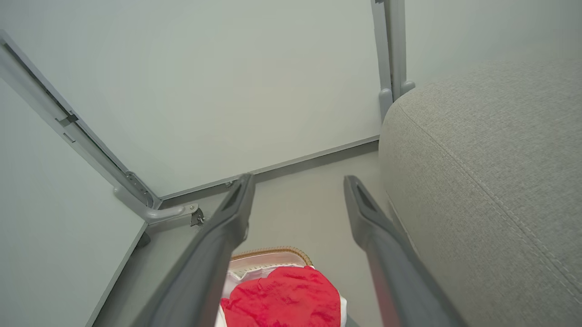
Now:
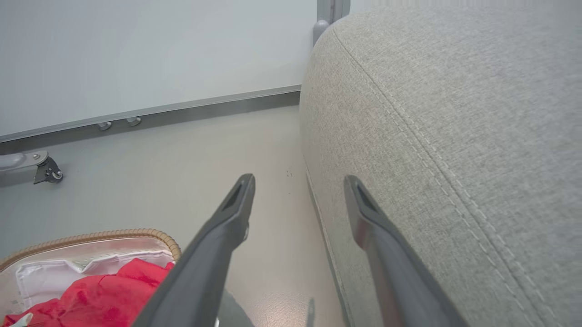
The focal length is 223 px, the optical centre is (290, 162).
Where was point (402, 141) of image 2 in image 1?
[454, 170]
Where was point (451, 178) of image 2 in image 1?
[483, 186]
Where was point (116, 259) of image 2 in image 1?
[261, 271]
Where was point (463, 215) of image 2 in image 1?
[491, 204]
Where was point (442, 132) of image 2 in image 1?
[476, 163]
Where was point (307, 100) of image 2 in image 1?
[386, 150]
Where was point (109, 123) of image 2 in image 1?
[231, 182]
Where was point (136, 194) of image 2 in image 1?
[257, 231]
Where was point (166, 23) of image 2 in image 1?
[276, 111]
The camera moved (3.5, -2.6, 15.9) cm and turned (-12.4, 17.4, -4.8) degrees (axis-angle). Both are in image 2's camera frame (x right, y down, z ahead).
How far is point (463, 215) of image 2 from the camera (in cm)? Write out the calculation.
Match in image 1: (491, 204)
Lens distortion: too large to triangulate
Estimated depth ≈ 11.6 cm
